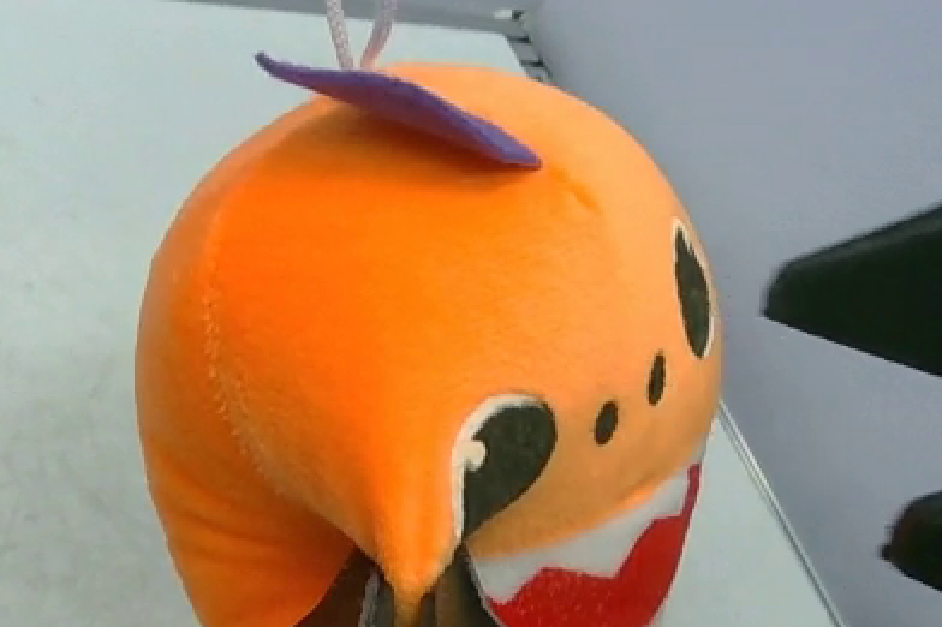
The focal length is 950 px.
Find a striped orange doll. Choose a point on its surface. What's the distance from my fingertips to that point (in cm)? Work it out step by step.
Where the fingertips would meet: at (424, 552), depth ≈ 14.9 cm
Striped orange doll: at (431, 335), depth ≈ 12.5 cm
Ahead = object depth - fingertip depth = 12.5 - 14.9 = -2.4 cm
Right of the fingertips ≈ 0.2 cm
Down from the fingertips ≈ -3.1 cm
Distance = √(ahead² + right² + down²) = √((-2.4)² + 0.2² + (-3.1)²) = 3.9 cm
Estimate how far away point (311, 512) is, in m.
0.135
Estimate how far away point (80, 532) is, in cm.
44.9
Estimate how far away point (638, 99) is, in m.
0.842
